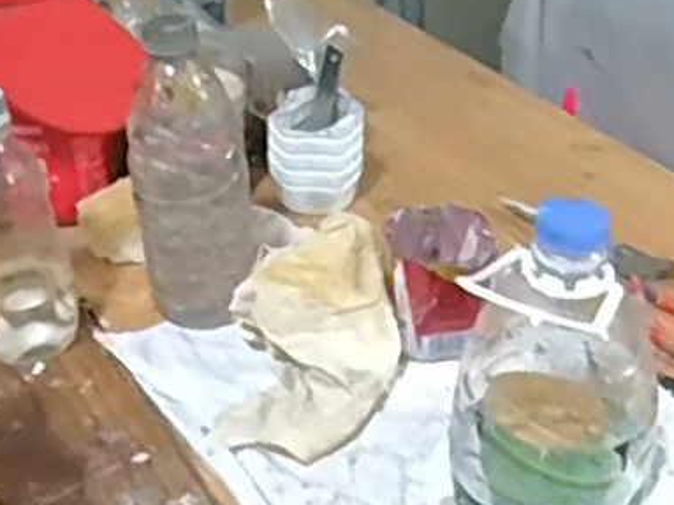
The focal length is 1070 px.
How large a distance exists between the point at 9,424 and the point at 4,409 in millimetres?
16

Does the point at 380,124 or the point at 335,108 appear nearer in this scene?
the point at 335,108

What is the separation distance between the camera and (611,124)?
1.550 metres

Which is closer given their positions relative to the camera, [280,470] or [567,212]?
[567,212]

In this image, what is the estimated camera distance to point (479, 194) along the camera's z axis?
2.732ft

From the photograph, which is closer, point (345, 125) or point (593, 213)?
point (593, 213)

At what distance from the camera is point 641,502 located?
1.804 ft

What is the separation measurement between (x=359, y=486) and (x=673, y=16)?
40.00 inches

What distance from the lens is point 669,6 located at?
1373 mm

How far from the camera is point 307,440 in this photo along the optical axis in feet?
1.907

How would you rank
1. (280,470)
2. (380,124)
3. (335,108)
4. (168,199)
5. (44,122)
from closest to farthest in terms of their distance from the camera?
(280,470) → (168,199) → (44,122) → (335,108) → (380,124)

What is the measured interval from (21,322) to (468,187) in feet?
1.195

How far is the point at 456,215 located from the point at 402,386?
0.383 ft

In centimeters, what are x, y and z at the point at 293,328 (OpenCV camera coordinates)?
(-2.6, 4.4, 62.1)

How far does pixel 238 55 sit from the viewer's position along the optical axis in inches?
35.04

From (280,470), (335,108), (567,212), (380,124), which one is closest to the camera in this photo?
(567,212)

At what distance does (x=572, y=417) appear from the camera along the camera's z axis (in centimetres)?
55.2

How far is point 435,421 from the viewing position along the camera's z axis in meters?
0.607

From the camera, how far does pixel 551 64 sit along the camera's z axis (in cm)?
156.4

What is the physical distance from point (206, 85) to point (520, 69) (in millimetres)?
1064

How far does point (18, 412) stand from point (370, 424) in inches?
7.99

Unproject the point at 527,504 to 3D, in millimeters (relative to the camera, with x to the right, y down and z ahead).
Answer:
(91, 120, 510)

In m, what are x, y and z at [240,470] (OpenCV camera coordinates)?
(-0.051, 0.115, 0.568)
